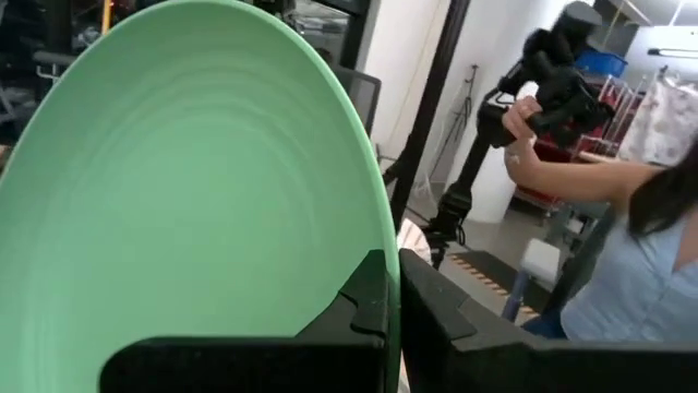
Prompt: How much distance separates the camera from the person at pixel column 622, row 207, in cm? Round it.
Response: 81 cm

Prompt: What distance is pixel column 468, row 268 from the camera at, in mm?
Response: 2672 mm

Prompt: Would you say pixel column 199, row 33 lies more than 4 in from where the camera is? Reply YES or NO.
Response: YES

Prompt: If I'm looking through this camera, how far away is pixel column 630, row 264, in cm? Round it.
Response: 77 cm

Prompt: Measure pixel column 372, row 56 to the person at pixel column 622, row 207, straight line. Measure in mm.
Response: 2954 mm

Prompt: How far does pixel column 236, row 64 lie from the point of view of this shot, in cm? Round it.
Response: 16 cm

